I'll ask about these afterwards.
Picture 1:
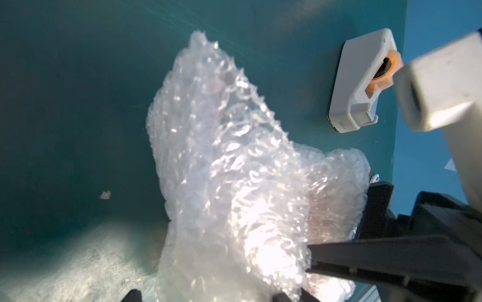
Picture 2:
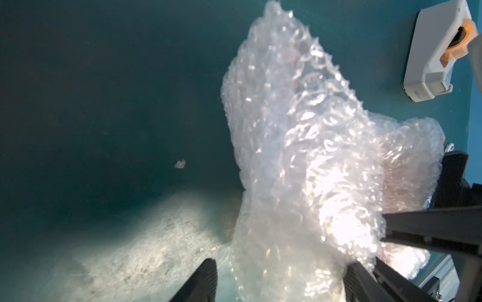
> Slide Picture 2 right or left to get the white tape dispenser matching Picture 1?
left
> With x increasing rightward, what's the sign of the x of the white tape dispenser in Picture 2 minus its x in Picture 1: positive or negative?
positive
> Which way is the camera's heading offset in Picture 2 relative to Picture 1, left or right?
left
